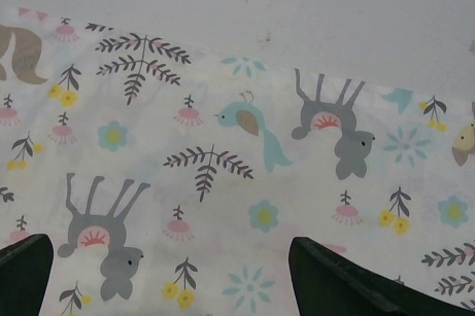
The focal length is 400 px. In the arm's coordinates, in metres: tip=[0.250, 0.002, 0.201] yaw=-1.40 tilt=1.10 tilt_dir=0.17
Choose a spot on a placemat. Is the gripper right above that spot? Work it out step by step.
Placemat: at (200, 150)
Where the gripper would land: (177, 266)
Gap right in the picture ≈ 0.019 m
Gap up in the picture ≈ 0.097 m
Picture right, in the arm's axes = (cos(yaw), sin(yaw)) = (cos(-1.40), sin(-1.40)) = (0.170, -0.985)
Picture up, in the arm's axes = (-sin(yaw), cos(yaw)) = (0.985, 0.170)
Move = gap right × picture right + gap up × picture up = 0.019 × (0.170, -0.985) + 0.097 × (0.985, 0.170) = (0.099, -0.002) m
Target = tip + move = (0.250, 0.002) + (0.099, -0.002) = (0.349, 0.000) m
Length of the move = √(0.099² + (-0.002)²) = 0.099 m
Lined up (within 0.02 m)? 0.099 ≥ 0.02, so no
